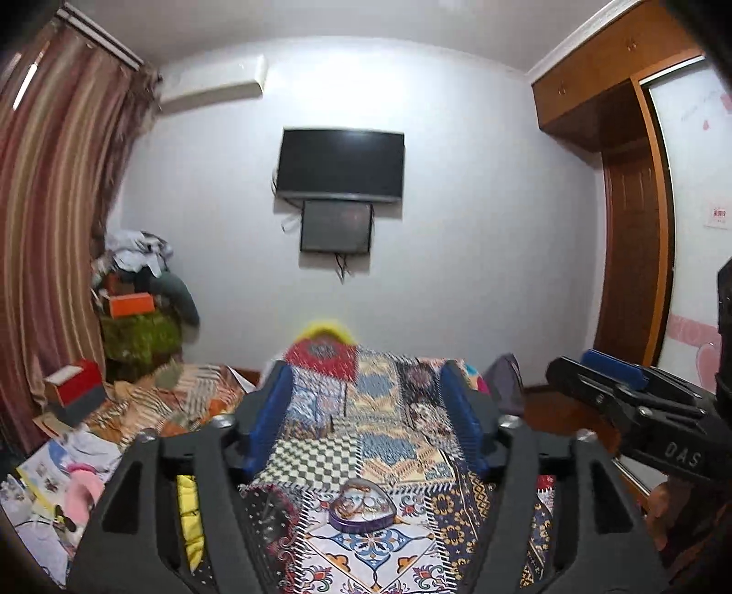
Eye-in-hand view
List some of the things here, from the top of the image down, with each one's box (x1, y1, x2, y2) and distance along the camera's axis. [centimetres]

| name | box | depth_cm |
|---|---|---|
| white air conditioner | [160, 55, 268, 114] | 124.8 |
| black flat-screen television | [276, 129, 404, 202] | 148.1 |
| small black monitor | [300, 201, 373, 255] | 152.2 |
| brown patterned blanket | [85, 361, 244, 450] | 84.7 |
| purple heart-shaped box | [328, 478, 397, 534] | 34.0 |

